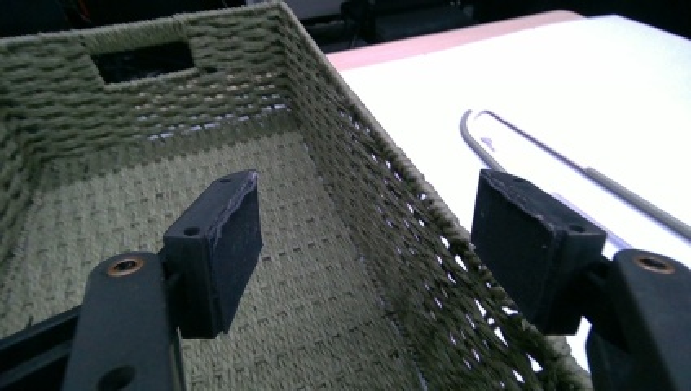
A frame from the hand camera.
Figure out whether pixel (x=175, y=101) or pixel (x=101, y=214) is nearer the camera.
pixel (x=101, y=214)

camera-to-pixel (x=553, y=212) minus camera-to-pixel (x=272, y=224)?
about -210 millimetres

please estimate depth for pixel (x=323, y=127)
about 282 millimetres

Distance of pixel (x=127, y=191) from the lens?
about 315 millimetres

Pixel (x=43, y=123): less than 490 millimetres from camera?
yes

